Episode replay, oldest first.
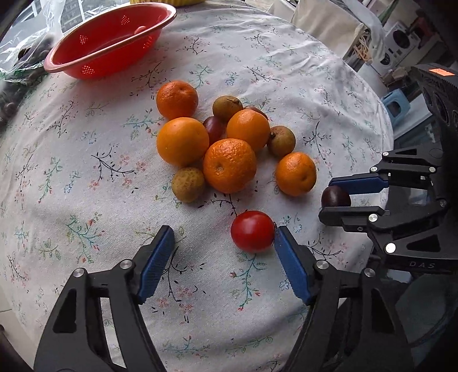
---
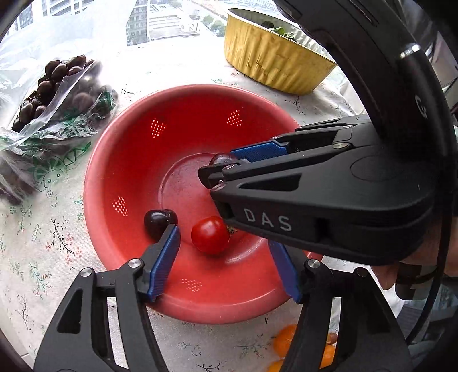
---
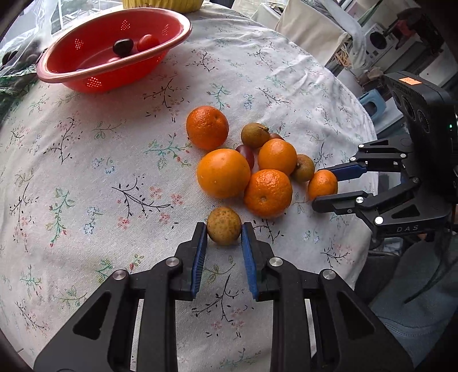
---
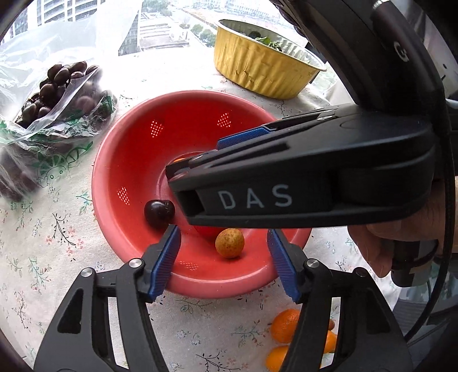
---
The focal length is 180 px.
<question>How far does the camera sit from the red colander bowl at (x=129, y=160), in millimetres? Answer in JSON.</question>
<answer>{"estimate_mm": 144}</answer>
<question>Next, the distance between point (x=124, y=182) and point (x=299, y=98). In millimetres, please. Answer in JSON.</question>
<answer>{"estimate_mm": 380}</answer>
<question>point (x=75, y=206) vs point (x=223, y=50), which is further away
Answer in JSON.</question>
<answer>{"estimate": "point (x=223, y=50)"}</answer>
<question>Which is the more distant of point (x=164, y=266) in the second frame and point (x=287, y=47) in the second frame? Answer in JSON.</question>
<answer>{"estimate": "point (x=287, y=47) in the second frame"}</answer>
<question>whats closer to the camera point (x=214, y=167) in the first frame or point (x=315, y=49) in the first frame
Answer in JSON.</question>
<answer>{"estimate": "point (x=214, y=167) in the first frame"}</answer>
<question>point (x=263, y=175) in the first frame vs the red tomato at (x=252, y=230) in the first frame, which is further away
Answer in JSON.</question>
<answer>{"estimate": "point (x=263, y=175) in the first frame"}</answer>
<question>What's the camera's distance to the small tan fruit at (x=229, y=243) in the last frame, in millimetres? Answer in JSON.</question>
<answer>{"estimate_mm": 135}</answer>
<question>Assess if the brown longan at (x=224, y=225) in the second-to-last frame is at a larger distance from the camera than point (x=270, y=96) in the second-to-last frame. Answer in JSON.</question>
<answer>{"estimate": false}</answer>
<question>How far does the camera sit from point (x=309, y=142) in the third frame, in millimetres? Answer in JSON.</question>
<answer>{"estimate_mm": 202}</answer>
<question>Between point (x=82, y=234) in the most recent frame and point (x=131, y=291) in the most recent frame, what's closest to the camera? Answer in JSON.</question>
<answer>{"estimate": "point (x=131, y=291) in the most recent frame"}</answer>
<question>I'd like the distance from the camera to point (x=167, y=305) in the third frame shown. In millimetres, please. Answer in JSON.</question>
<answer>{"estimate_mm": 52}</answer>
